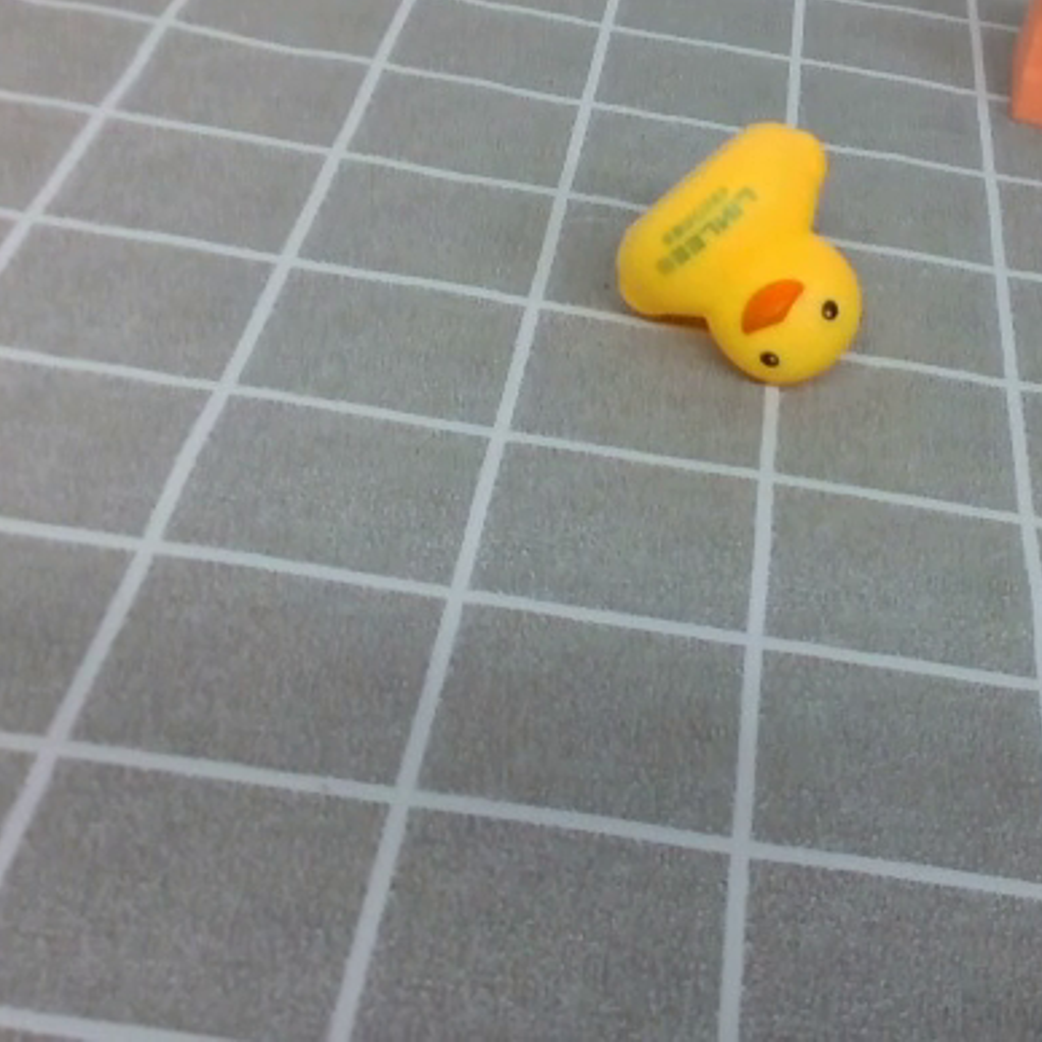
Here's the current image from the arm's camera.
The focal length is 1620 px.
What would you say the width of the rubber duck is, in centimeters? 4.0 cm
